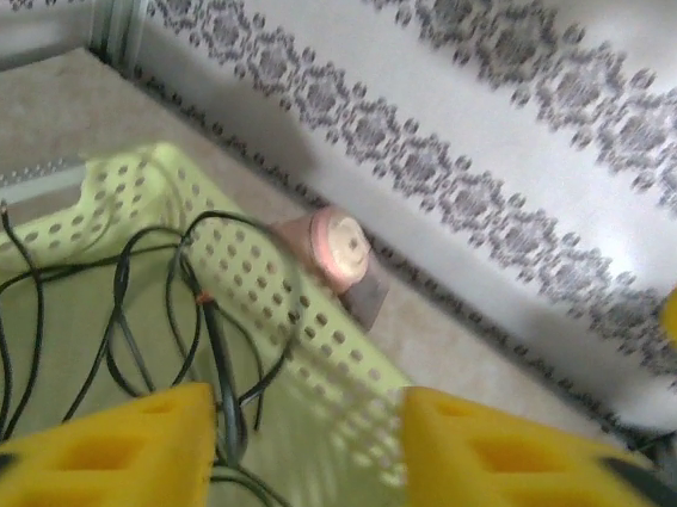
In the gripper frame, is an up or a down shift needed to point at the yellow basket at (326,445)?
You'd move down.
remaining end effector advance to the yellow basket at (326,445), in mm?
146 mm from the fingertips.
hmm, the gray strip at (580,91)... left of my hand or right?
For the gray strip at (580,91), it's right.
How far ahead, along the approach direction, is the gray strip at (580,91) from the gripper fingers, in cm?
30.7 cm or so.
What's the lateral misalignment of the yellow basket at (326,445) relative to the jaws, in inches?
Something like 0.6 in right.
